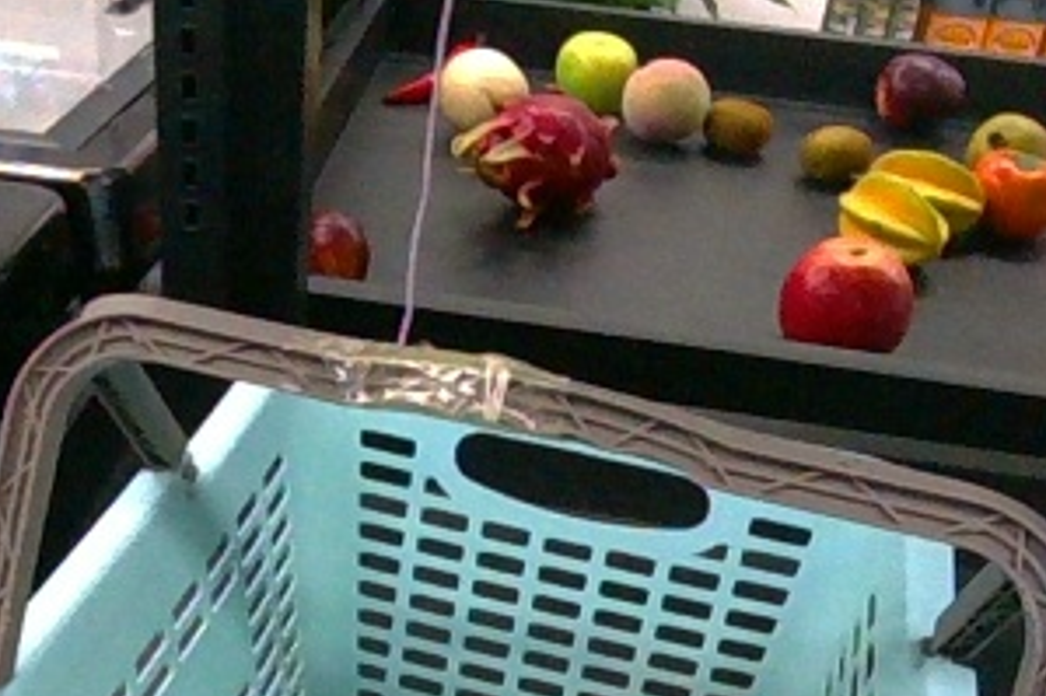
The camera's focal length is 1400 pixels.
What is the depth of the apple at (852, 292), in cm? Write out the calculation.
Actual span: about 9.5 cm
Edges: (784, 282), (916, 302)
Span in the image = sqrt((916 - 784)^2 + (302 - 282)^2) = 134 px
Depth = focal length * actual span / span in the image = 1400 * 9.5 / 134 = 99.3 cm
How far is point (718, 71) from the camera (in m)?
1.51
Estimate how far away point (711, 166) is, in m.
1.37
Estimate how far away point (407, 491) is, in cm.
61.1
